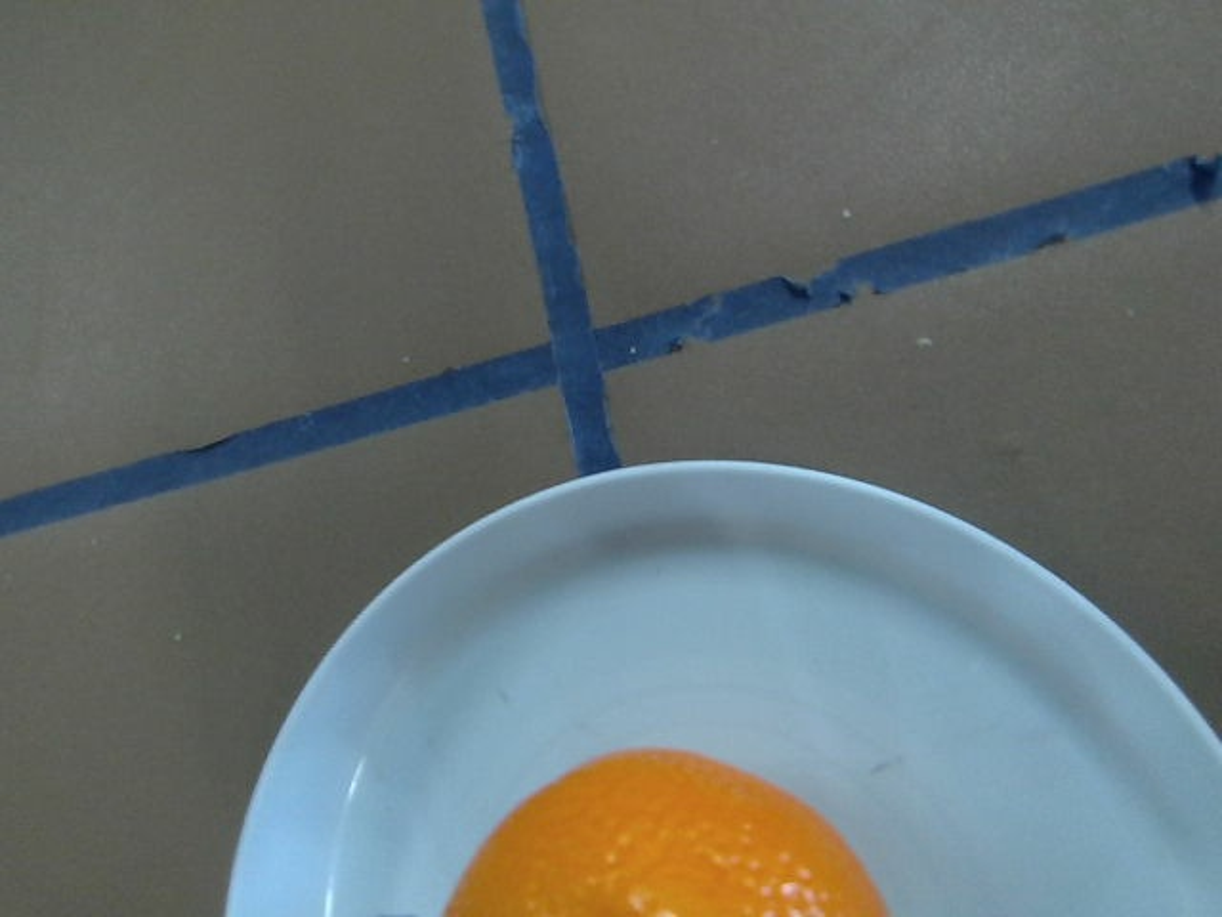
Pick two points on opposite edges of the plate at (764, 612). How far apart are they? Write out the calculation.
Real size: about 15.7 cm
Opposite edges: (304, 689), (1177, 689)
Apparent size = 1177 - 304 = 873 px
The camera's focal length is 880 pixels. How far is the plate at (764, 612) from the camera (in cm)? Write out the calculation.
Depth = focal length * real size / apparent size = 880 * 15.7 / 873 = 15.8 cm
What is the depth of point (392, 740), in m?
0.19
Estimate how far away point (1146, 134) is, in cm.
17.3
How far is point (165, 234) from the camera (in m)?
0.23
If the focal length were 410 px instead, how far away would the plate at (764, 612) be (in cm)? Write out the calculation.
Depth = focal length * real size / apparent size = 410 * 15.7 / 873 = 7.4 cm
